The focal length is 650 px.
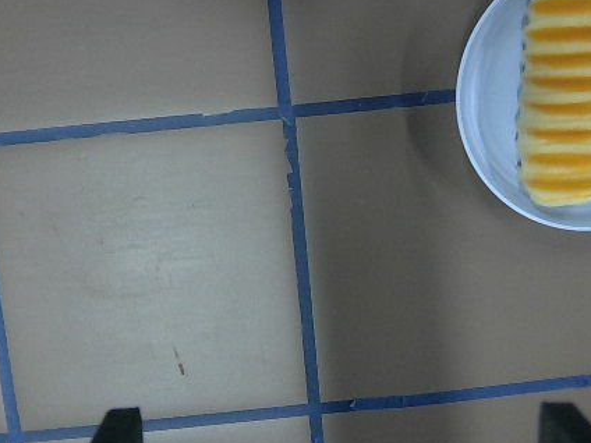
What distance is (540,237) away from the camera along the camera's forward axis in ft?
1.676

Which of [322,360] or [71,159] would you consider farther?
[322,360]

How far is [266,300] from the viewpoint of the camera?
0.511 meters

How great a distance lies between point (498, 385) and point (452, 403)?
40 mm

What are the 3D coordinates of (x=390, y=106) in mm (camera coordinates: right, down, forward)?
(72, -87, 486)

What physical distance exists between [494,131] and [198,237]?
23.9 centimetres

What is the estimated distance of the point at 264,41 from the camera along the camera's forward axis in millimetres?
472

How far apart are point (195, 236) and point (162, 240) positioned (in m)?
0.026

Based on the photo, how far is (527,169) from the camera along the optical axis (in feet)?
1.542

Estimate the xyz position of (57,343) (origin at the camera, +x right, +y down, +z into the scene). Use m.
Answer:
(-0.187, 0.096, 0.513)

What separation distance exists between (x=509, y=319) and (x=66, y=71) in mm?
392

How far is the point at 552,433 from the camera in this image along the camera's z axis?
0.140 metres

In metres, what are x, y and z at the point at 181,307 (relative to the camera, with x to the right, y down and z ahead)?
(-0.089, 0.067, 0.510)

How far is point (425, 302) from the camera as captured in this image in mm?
517

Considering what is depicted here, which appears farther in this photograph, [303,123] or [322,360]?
[322,360]

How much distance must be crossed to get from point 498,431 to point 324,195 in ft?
0.797

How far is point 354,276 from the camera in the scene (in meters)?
0.510

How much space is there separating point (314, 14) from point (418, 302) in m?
0.237

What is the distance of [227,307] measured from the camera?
51.2cm

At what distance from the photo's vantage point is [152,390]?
1.716 feet
